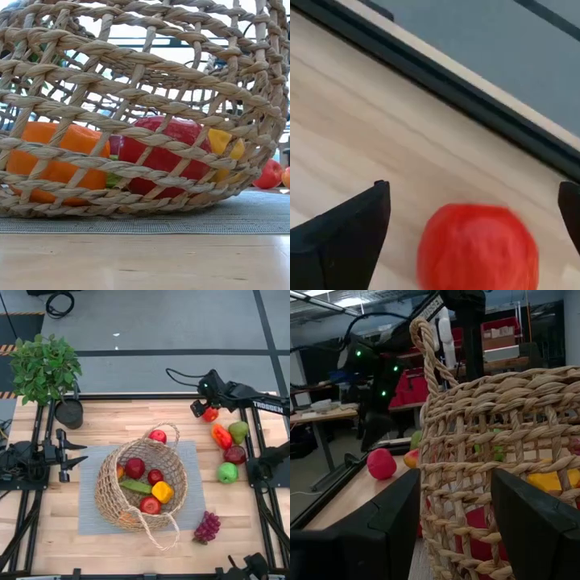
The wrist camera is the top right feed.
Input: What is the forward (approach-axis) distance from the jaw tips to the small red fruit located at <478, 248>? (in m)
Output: About 0.023 m
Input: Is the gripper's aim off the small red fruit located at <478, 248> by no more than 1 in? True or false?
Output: False
